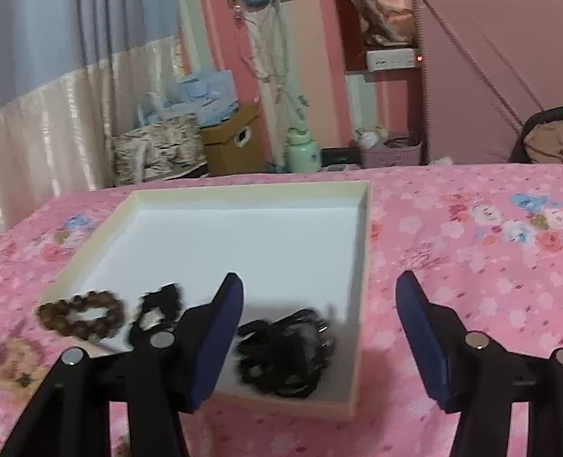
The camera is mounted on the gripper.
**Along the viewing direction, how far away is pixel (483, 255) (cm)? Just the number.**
24.3

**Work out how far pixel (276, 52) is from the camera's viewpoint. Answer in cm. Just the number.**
92.5

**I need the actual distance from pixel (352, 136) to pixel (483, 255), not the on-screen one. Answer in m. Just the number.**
0.861

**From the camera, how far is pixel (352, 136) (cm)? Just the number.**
103.4

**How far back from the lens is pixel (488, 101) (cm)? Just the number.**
71.9

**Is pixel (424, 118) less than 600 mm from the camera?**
no

